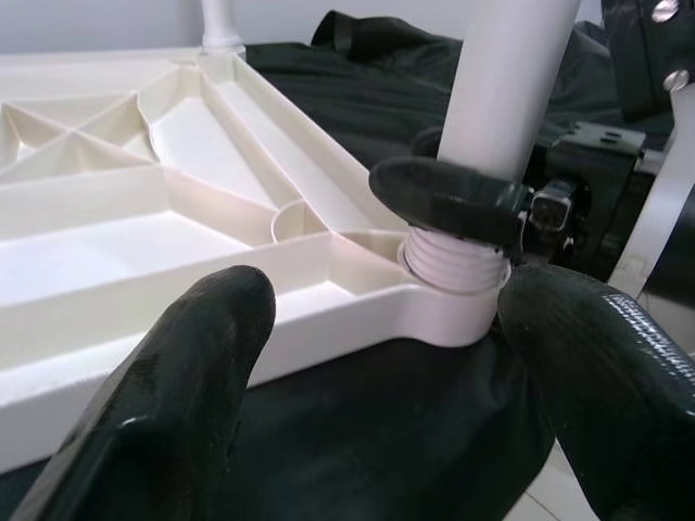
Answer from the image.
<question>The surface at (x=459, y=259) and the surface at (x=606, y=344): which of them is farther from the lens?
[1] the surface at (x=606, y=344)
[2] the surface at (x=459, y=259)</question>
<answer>2</answer>
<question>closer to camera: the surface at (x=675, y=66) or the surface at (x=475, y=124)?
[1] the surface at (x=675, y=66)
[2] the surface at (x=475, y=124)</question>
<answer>1</answer>
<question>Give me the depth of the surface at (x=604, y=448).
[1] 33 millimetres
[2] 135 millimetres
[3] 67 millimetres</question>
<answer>3</answer>
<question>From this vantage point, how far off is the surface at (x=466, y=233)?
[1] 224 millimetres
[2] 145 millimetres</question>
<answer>2</answer>
